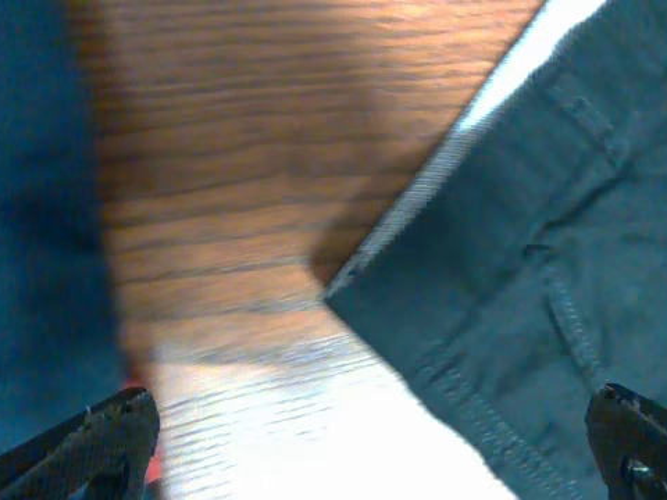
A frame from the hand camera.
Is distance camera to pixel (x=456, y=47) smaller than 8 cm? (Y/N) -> N
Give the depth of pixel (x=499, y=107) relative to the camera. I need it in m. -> Estimated at 0.177 m.
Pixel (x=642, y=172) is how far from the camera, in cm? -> Around 18.4 cm.
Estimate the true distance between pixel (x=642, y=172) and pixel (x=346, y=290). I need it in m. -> approx 0.139 m
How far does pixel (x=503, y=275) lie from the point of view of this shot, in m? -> It's roughly 0.178 m from the lens.
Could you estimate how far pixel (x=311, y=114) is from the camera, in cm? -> Its depth is about 16.9 cm.
